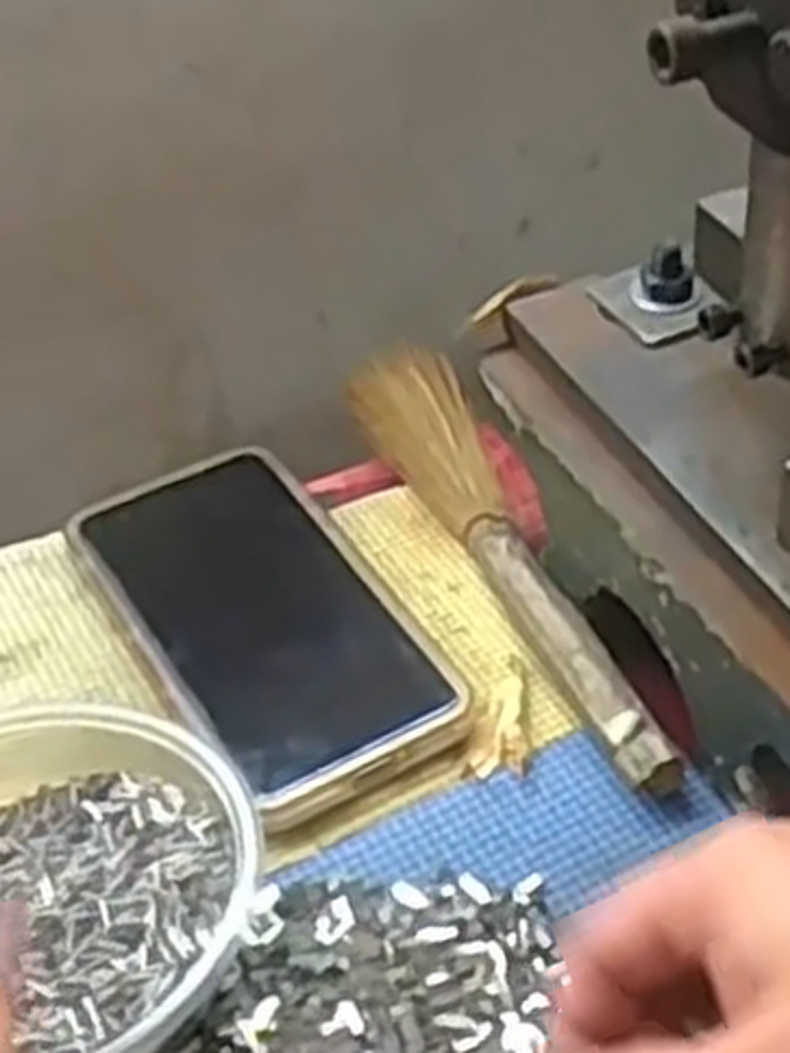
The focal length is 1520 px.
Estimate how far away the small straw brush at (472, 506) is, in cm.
50.8
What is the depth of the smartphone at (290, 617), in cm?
48.2
